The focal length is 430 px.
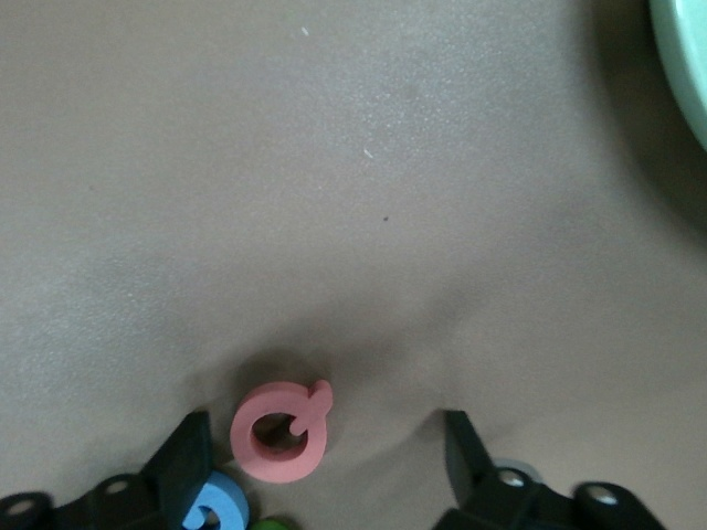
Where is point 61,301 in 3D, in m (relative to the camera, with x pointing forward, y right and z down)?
(0.139, -0.097, 0.012)

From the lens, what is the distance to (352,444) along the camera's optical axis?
15.1cm

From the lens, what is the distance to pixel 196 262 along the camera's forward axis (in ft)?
0.459

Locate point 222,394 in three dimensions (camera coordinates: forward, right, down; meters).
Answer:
(0.146, -0.046, 0.044)

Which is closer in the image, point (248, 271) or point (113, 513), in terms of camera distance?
point (113, 513)

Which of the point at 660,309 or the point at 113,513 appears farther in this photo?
the point at 660,309

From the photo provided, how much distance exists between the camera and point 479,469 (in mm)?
114

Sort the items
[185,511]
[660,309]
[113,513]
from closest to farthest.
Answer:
[113,513]
[185,511]
[660,309]

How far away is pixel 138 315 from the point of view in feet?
0.463

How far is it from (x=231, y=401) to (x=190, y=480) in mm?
27

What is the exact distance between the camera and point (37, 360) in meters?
0.141

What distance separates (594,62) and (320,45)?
0.288 feet

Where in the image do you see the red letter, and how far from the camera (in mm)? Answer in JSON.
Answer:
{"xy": [281, 430], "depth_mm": 148}

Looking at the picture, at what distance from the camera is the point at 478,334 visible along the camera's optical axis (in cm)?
14.8

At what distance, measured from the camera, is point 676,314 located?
149mm

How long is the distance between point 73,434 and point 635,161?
21.1 centimetres

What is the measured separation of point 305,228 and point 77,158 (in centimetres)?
7.5

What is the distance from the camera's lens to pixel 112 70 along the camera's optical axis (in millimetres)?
131
